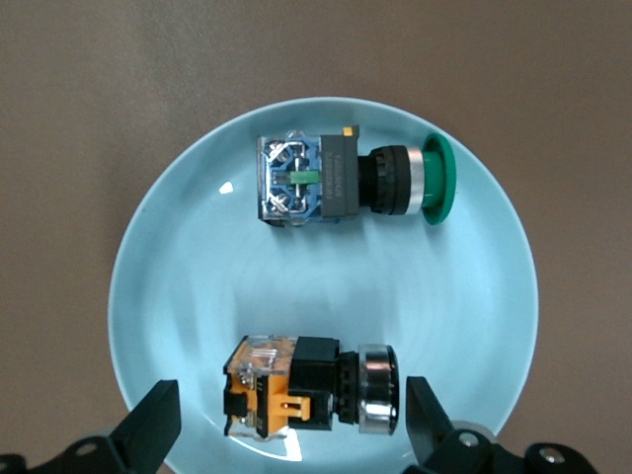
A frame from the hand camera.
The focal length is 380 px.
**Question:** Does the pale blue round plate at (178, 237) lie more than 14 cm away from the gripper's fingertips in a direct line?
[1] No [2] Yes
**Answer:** 1

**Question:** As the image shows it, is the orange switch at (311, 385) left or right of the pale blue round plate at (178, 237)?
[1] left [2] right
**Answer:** 2

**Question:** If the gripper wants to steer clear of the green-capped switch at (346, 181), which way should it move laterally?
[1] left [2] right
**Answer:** 1

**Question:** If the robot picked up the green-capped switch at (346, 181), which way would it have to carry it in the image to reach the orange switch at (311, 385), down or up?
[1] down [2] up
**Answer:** 1

